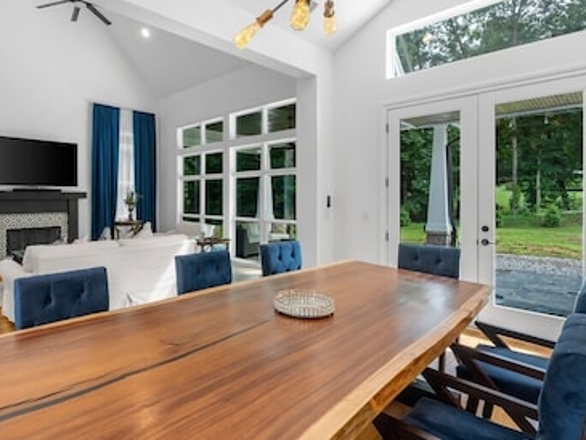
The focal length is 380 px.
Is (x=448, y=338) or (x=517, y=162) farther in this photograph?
(x=517, y=162)

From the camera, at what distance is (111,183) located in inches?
281

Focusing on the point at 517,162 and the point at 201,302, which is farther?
the point at 517,162

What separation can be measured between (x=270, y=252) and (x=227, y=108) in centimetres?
440

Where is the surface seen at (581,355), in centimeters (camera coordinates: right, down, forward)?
(75, 35, 120)

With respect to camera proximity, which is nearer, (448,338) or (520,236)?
(448,338)

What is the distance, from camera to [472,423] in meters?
1.55

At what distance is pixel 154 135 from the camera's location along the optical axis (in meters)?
7.88

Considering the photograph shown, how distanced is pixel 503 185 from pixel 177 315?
328cm

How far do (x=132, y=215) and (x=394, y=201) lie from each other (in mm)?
5222

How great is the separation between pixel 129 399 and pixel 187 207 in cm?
707

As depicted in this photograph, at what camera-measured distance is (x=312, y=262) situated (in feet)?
15.4

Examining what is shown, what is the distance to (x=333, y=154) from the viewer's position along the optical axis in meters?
4.86

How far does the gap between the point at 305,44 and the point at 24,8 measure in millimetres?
5266

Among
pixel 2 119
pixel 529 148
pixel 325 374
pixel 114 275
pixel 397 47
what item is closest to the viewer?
pixel 325 374

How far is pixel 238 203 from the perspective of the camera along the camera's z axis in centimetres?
684

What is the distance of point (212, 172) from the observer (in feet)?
23.6

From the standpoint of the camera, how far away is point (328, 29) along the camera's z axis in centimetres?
204

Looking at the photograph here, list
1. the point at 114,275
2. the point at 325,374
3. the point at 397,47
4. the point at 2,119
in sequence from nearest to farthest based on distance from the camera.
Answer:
the point at 325,374, the point at 114,275, the point at 397,47, the point at 2,119

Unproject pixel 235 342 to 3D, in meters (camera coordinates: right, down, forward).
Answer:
(-0.23, 0.43, 1.39)

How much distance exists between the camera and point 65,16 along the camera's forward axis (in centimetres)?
620

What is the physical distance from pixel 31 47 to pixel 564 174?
770 centimetres

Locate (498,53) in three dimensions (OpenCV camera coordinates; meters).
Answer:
(1.82, -1.55, 3.77)
